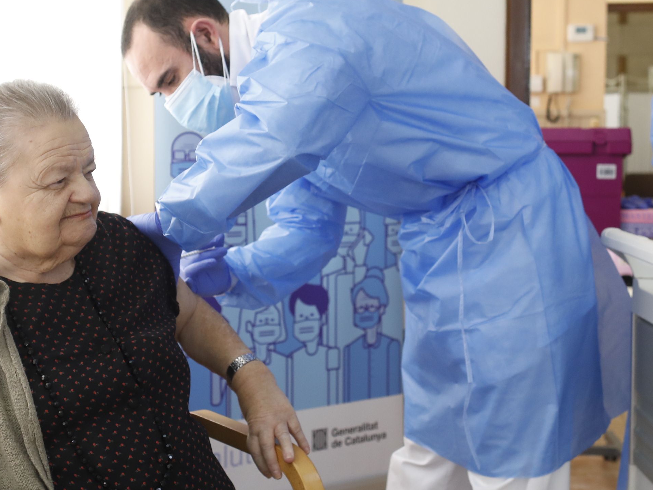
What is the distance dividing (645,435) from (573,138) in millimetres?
1741

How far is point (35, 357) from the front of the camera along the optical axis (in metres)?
1.24

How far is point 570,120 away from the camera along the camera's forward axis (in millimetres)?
5074

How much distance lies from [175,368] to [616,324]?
32.1 inches

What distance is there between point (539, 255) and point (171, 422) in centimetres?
68

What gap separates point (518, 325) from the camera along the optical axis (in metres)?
1.45

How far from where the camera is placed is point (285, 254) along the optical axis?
1.69m

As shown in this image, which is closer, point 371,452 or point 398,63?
point 398,63

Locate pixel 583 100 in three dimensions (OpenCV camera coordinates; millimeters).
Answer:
(1574, -881, 5004)

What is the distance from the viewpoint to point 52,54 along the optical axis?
2.31 meters

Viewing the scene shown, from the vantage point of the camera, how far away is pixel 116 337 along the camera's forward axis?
1.33m

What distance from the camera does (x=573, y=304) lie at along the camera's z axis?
1480mm

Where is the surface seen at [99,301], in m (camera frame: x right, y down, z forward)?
(-0.35, 0.09, 1.34)

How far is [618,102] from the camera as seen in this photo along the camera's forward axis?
678cm

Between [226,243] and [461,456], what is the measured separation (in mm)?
1074

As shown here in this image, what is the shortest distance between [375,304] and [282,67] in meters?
1.51

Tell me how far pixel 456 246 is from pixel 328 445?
1.37 m

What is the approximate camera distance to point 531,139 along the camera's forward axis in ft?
5.01

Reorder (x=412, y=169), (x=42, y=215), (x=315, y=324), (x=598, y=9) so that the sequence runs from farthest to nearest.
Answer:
(x=598, y=9) → (x=315, y=324) → (x=412, y=169) → (x=42, y=215)

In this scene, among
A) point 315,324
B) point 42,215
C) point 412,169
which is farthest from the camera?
point 315,324

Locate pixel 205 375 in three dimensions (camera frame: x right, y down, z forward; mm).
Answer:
(-355, 384, 2511)

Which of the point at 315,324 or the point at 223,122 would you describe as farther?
the point at 315,324

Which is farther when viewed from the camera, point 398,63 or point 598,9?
point 598,9
